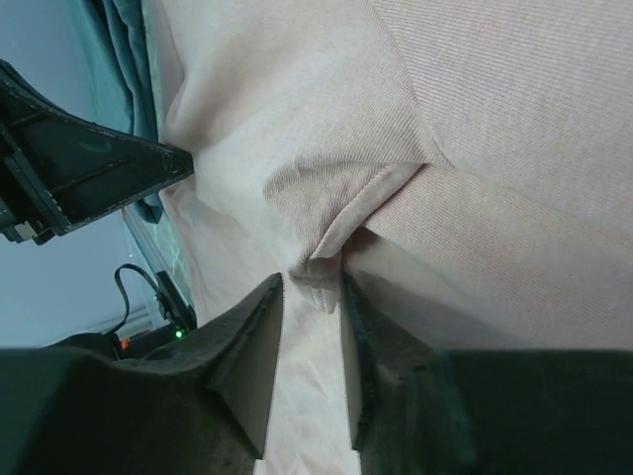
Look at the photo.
From this vantage point, how far off is the cloth @ x=433, y=148 in centimetres?

9.3

Relative to the gripper, how far over to the left or right is the cloth @ x=433, y=148 in centimetres? Count right as positive.

3.1

